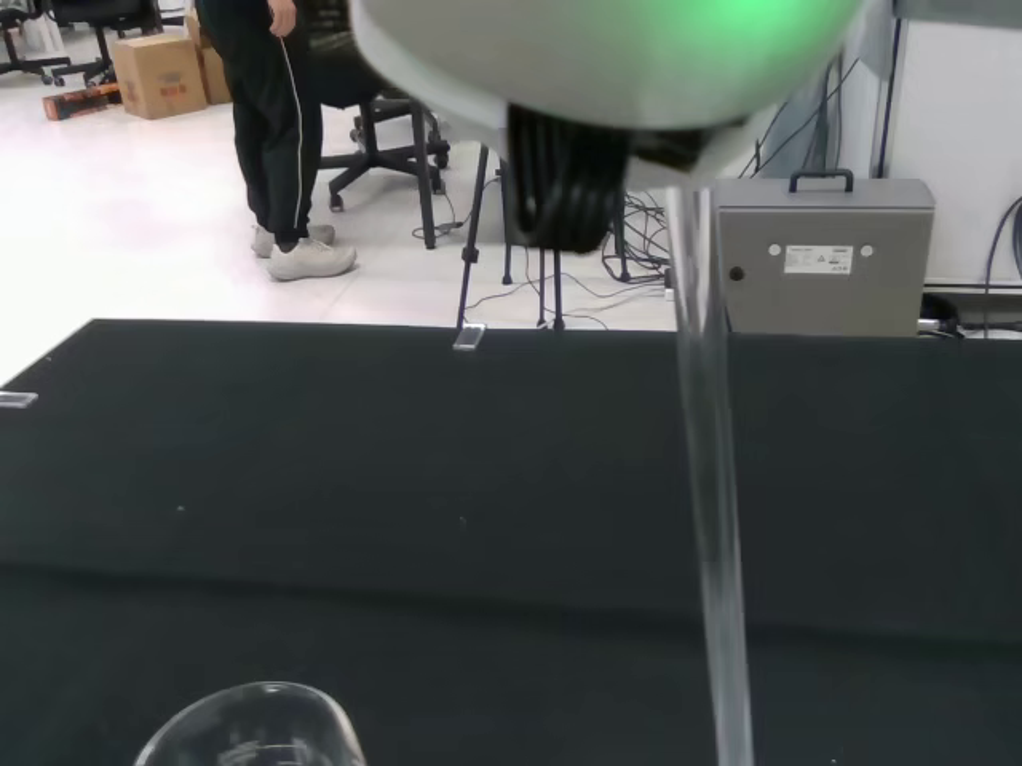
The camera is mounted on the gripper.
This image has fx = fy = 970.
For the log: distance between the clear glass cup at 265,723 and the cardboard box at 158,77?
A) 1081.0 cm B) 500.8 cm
B) 500.8 cm
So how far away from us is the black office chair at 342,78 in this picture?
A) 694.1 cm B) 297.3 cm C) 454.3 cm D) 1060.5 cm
B) 297.3 cm
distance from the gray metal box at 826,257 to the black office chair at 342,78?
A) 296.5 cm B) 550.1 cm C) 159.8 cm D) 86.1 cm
C) 159.8 cm
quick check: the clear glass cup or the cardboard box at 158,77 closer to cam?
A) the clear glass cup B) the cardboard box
A) the clear glass cup
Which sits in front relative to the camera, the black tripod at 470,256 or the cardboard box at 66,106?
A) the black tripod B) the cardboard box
A) the black tripod
